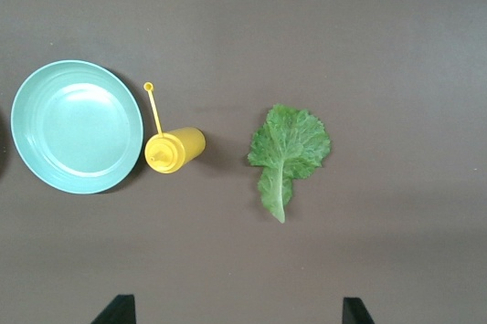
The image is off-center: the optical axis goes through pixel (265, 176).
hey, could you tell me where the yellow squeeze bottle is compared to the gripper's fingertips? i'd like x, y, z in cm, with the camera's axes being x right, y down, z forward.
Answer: (-9.3, -9.2, 23.9)
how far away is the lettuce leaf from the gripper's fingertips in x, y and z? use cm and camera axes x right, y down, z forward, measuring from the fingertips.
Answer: (4.0, -9.5, 36.6)
